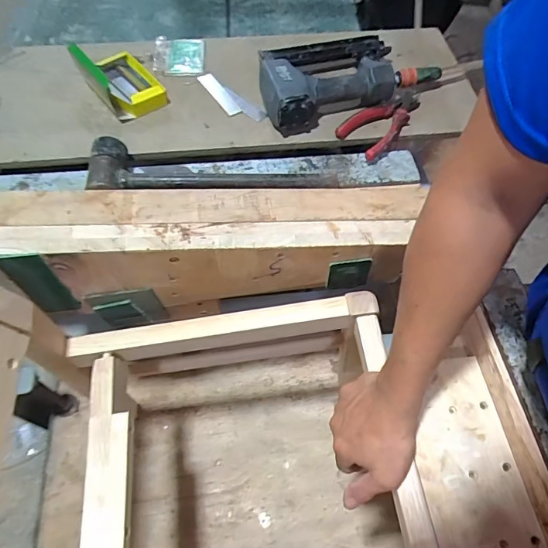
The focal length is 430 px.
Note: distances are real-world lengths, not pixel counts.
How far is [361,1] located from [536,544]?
1244mm

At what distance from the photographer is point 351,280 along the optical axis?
617mm

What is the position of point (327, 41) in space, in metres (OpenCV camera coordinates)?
(0.090, -0.393, 0.727)

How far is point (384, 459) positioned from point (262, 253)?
26.8 cm

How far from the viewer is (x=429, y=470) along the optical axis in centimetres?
47.2

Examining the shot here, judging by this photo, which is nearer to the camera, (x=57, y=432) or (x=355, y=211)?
(x=355, y=211)

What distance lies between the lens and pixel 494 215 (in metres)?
0.329

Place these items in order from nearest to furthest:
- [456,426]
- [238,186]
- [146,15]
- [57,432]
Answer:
1. [456,426]
2. [238,186]
3. [57,432]
4. [146,15]

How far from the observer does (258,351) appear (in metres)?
0.666

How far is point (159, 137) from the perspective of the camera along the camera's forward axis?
2.035ft

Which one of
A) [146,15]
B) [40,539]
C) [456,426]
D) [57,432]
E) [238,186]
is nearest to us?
[456,426]

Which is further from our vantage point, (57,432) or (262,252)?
(57,432)

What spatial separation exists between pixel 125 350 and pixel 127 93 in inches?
15.09

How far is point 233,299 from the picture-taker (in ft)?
2.105

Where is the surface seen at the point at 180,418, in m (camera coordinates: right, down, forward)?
(-0.198, 0.306, 0.913)

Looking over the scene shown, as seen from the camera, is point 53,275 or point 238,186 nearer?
point 53,275

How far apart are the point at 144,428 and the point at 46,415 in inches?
9.04

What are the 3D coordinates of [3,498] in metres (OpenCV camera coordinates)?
(-0.692, 0.573, 1.101)

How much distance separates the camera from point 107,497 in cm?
48.3

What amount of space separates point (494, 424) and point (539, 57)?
0.407 metres

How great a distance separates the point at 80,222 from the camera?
511 mm

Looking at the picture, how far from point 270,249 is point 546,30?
0.350 m

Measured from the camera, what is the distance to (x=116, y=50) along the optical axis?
70.2 cm
